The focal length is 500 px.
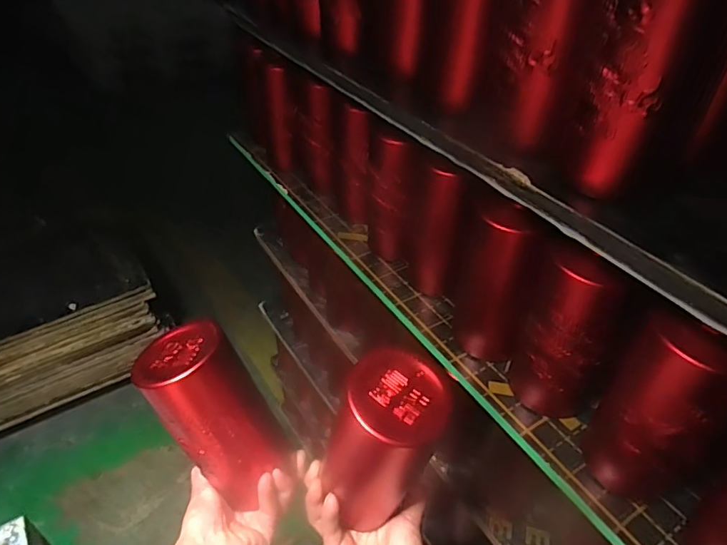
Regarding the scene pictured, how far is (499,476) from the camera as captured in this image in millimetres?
681

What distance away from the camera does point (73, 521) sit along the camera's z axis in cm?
135.3

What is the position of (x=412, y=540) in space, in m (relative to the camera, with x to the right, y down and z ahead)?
(0.043, 0.235, 0.441)

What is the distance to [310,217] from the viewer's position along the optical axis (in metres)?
0.76

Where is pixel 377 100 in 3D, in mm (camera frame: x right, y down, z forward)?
(15, -179, 520)

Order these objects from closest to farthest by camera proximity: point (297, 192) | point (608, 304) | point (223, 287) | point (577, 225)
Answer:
point (577, 225)
point (608, 304)
point (297, 192)
point (223, 287)

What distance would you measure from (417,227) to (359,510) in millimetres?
317

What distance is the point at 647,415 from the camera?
38.3 centimetres

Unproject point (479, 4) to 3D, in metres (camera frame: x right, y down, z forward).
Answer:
(0.100, -0.231, 0.433)

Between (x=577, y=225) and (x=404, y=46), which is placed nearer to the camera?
(x=577, y=225)

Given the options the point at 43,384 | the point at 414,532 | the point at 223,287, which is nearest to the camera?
the point at 414,532

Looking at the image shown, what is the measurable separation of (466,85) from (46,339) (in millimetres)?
1430

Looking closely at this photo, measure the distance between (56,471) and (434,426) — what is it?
5.501 feet

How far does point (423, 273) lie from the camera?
0.63 metres

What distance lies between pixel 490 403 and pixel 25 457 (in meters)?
1.61

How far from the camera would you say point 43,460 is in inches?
61.74

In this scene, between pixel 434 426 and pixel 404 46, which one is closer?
pixel 434 426

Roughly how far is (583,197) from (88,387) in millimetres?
1599

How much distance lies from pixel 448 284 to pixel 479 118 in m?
0.20

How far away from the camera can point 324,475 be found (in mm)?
453

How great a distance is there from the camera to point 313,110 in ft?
2.42

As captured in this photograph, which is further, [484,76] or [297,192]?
[297,192]

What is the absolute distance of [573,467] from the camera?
45.7 cm
